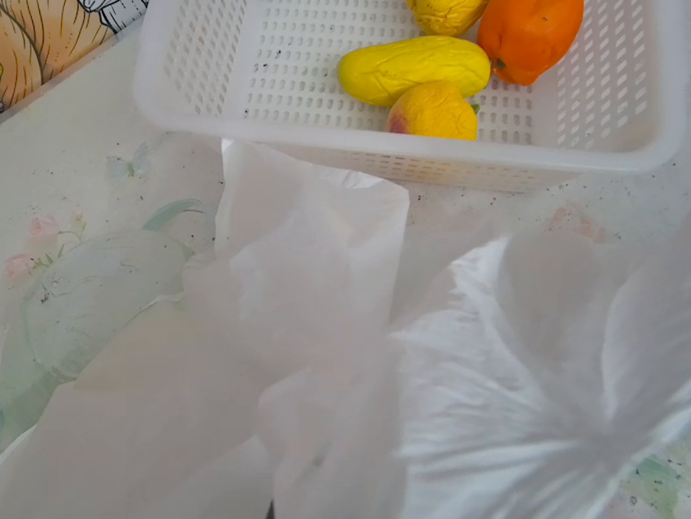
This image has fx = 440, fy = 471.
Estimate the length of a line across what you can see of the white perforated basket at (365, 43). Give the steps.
Physical size: about 35.7 cm
Opposite edges: (140, 43), (683, 43)
Apparent size = 683 - 140 = 543 px
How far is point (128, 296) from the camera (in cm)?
37.4
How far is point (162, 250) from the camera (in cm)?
38.4
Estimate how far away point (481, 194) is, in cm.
36.9
